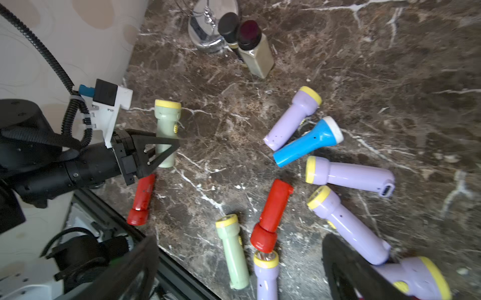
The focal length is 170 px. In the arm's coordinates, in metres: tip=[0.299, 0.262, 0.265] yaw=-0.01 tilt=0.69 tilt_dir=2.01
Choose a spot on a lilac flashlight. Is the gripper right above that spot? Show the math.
Lilac flashlight: at (306, 100)
Going straight down, the gripper lands at: (282, 198)
Error right in the image ≈ 0.047 m
Error up in the image ≈ 0.157 m
Image right, in the arm's axes = (cos(yaw), sin(yaw)) = (cos(-0.01), sin(-0.01)) = (1.000, -0.010)
Image up, in the arm's axes = (-sin(yaw), cos(yaw)) = (0.010, 1.000)
Move = error right × image right + error up × image up = 0.047 × (1.000, -0.010) + 0.157 × (0.010, 1.000) = (0.049, 0.157) m
Goal = tip + move = (0.299, 0.262) + (0.049, 0.157) = (0.348, 0.419) m
Length of the move = √(0.049² + 0.157²) = 0.164 m
Lined up (within 0.02 m)? 0.164 ≥ 0.02, so no
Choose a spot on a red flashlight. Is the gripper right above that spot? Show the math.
Red flashlight: at (263, 238)
Going straight down, the gripper lands at: (282, 198)
Error right in the image ≈ -0.035 m
Error up in the image ≈ -0.065 m
Image right, in the arm's axes = (cos(yaw), sin(yaw)) = (cos(-0.01), sin(-0.01)) = (1.000, -0.010)
Image up, in the arm's axes = (-sin(yaw), cos(yaw)) = (0.010, 1.000)
Move = error right × image right + error up × image up = -0.035 × (1.000, -0.010) + (-0.065) × (0.010, 1.000) = (-0.036, -0.065) m
Goal = tip + move = (0.299, 0.262) + (-0.036, -0.065) = (0.263, 0.197) m
Length of the move = √((-0.036)² + (-0.065)²) = 0.074 m
Lined up (within 0.02 m)? 0.074 ≥ 0.02, so no
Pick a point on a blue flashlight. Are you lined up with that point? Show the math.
Blue flashlight: at (324, 135)
Going straight down, the gripper lands at: (282, 198)
Error right in the image ≈ 0.072 m
Error up in the image ≈ 0.098 m
Image right, in the arm's axes = (cos(yaw), sin(yaw)) = (cos(-0.01), sin(-0.01)) = (1.000, -0.010)
Image up, in the arm's axes = (-sin(yaw), cos(yaw)) = (0.010, 1.000)
Move = error right × image right + error up × image up = 0.072 × (1.000, -0.010) + 0.098 × (0.010, 1.000) = (0.073, 0.097) m
Goal = tip + move = (0.299, 0.262) + (0.073, 0.097) = (0.372, 0.359) m
Length of the move = √(0.073² + 0.097²) = 0.121 m
Lined up (within 0.02 m)? 0.121 ≥ 0.02, so no
